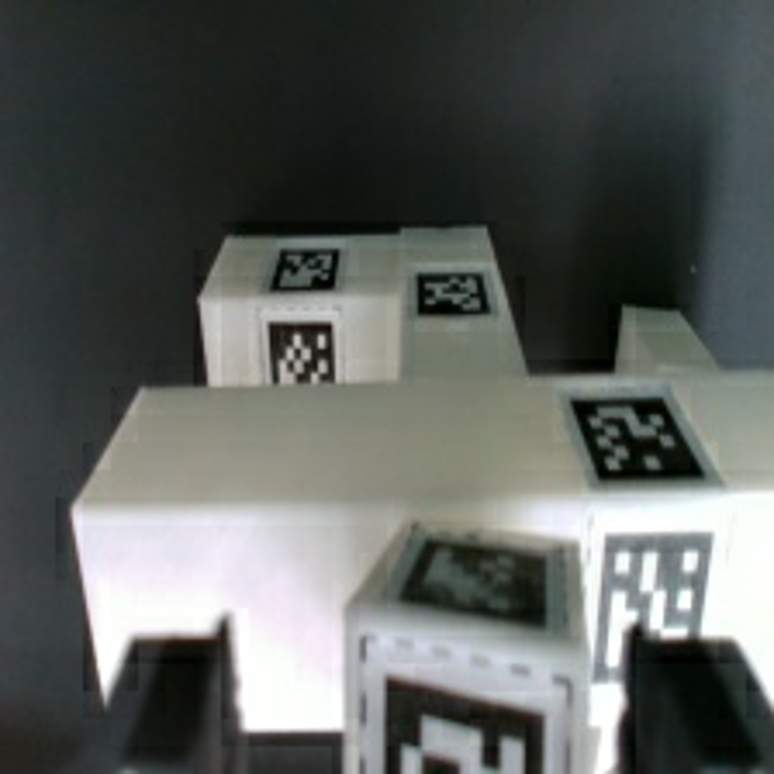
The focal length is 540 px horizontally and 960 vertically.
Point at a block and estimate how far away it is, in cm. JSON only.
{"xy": [464, 651], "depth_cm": 6.8}
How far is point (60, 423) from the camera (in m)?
0.208
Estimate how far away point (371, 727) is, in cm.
7.4
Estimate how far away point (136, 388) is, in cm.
20.5
